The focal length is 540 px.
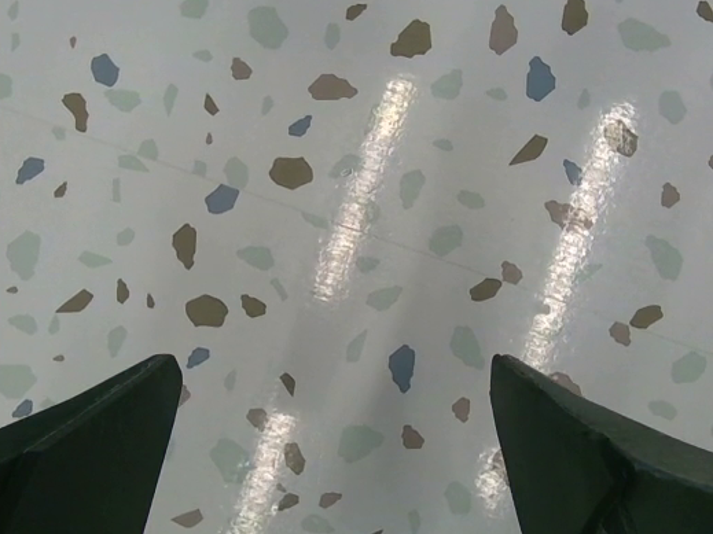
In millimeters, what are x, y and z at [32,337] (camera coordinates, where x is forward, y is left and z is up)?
(241, 147, -32)

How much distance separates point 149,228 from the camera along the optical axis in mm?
239

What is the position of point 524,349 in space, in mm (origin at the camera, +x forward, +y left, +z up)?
(223, -70, -35)

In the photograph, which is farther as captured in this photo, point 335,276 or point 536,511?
point 335,276

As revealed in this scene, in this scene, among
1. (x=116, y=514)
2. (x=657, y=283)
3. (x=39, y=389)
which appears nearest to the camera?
(x=116, y=514)

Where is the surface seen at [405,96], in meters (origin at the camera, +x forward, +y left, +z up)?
(0.232, -0.021, 0.073)

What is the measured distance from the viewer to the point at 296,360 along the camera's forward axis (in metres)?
0.230

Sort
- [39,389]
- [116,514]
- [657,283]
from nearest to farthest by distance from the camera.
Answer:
[116,514] < [657,283] < [39,389]

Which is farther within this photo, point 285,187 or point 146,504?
point 285,187

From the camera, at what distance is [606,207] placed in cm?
22.2

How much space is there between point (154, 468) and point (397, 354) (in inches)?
4.68

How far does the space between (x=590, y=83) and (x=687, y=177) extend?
5.7 cm

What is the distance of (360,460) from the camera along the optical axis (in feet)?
0.742

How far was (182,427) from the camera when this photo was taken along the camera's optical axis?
233 mm

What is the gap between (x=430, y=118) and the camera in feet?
0.756

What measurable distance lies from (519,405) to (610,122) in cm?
15.5

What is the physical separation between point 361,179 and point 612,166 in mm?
105

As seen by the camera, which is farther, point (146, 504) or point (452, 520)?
point (452, 520)

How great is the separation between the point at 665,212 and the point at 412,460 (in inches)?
5.84

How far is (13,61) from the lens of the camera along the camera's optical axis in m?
0.248

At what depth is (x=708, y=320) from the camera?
0.711ft

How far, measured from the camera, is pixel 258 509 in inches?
9.01

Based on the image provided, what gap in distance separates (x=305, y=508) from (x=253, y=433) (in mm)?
39
